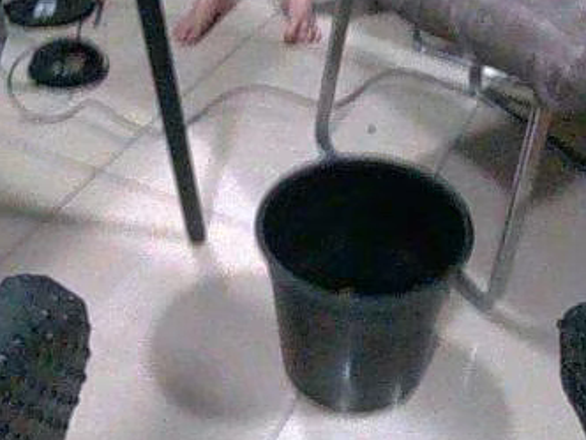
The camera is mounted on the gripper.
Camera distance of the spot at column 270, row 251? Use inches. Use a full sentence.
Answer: From where the picture was taken, the spot at column 270, row 251 is about 31.3 in away.
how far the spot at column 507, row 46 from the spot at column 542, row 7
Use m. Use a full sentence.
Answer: The 3D distance between the spot at column 507, row 46 and the spot at column 542, row 7 comes to 0.065 m.
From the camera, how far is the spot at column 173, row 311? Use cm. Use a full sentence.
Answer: The z-distance from the camera to the spot at column 173, row 311 is 105.3 cm.
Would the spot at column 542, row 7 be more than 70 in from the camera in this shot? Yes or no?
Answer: no
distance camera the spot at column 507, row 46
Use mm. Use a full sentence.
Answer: The spot at column 507, row 46 sits 817 mm from the camera.
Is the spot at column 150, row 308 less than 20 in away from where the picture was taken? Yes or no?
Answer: no
